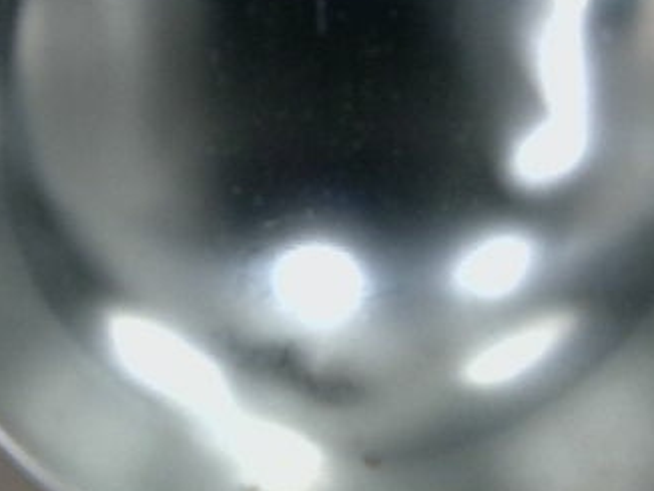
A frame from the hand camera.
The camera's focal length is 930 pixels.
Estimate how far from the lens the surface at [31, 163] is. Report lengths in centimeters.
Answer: 12.9 cm.
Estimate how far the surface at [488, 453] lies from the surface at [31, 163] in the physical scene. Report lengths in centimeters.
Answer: 7.4 cm.
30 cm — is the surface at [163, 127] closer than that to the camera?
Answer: Yes.
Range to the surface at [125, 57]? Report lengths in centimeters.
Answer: 13.0 cm.
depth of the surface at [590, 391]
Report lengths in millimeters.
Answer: 130 mm.
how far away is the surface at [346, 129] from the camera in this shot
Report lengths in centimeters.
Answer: 13.3 cm.
